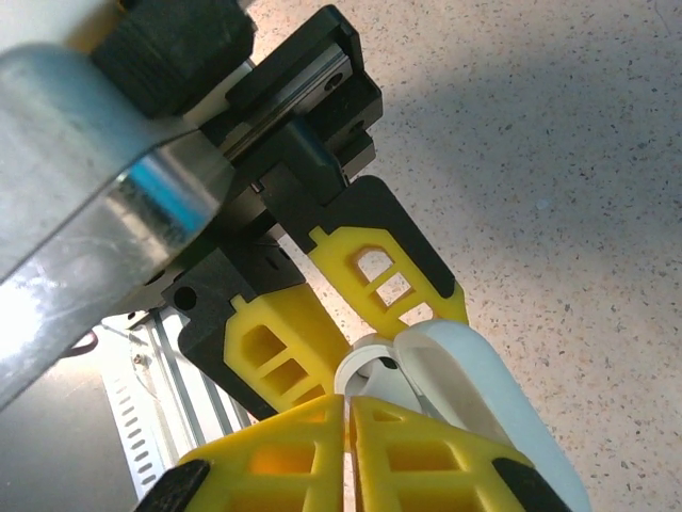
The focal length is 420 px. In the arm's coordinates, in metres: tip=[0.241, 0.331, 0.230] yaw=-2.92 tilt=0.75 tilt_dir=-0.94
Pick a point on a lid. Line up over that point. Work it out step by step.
Lid: pixel (486, 389)
Where the gripper would land: (455, 370)
Offset right in the image: about 0.029 m
Offset up in the image: about 0.007 m, after correcting for the viewing angle (in raw pixels, the point is below the landing spot)
Image right, in the arm's axes = (cos(yaw), sin(yaw)) = (cos(-2.92), sin(-2.92)) = (-0.976, -0.220)
Image up, in the arm's axes = (-sin(yaw), cos(yaw)) = (0.220, -0.976)
Move = offset right * image right + offset up * image up = 0.029 * (-0.976, -0.220) + 0.007 * (0.220, -0.976) = (-0.027, -0.013) m
Goal = tip + move = (0.241, 0.331) + (-0.027, -0.013) = (0.214, 0.318) m
Distance to move = sqrt((-0.027)^2 + (-0.013)^2) = 0.030 m
Already lined up (within 0.02 m)? 0.030 >= 0.02, so no
